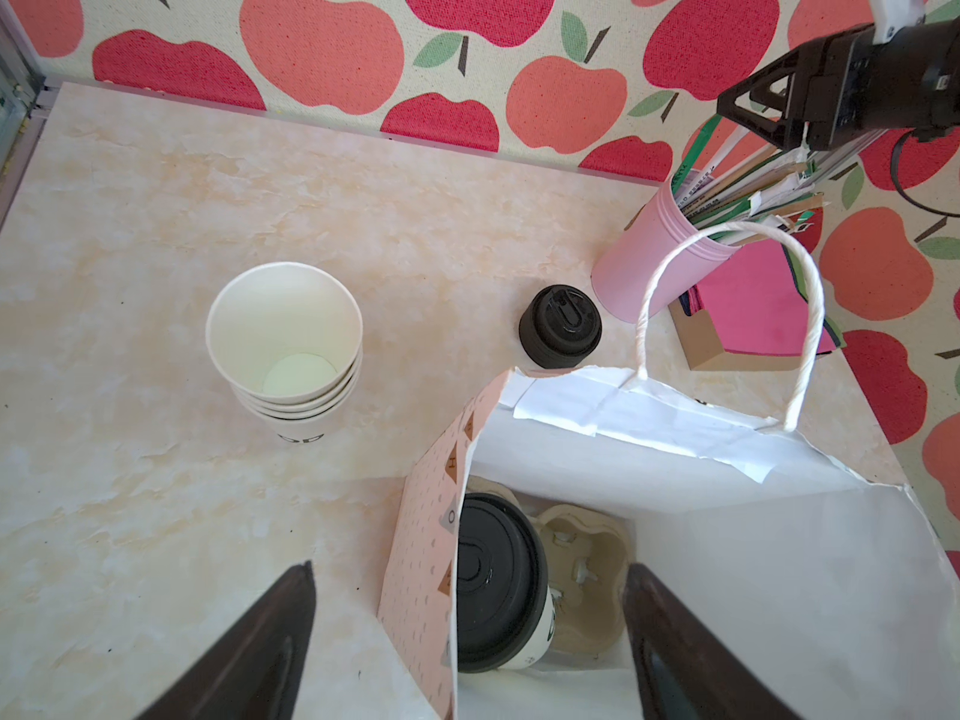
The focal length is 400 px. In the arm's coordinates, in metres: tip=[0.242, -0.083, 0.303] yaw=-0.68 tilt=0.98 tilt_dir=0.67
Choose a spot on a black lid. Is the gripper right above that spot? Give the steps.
Black lid: at (494, 579)
Spot straight below the gripper: (367, 577)
Gap right in the image ≈ 0.051 m
Gap up in the image ≈ -0.001 m
Image right, in the arm's axes = (cos(yaw), sin(yaw)) = (cos(-0.68), sin(-0.68)) = (0.778, -0.629)
Image up, in the arm's axes = (-sin(yaw), cos(yaw)) = (0.629, 0.778)
Move = gap right * image right + gap up * image up = 0.051 * (0.778, -0.629) + (-0.001) * (0.629, 0.778) = (0.039, -0.033) m
New position = tip + move = (0.242, -0.083) + (0.039, -0.033) = (0.281, -0.116) m
Distance to move = sqrt(0.039^2 + (-0.033)^2) = 0.051 m
Lined up (within 0.02 m)? 0.051 >= 0.02, so no
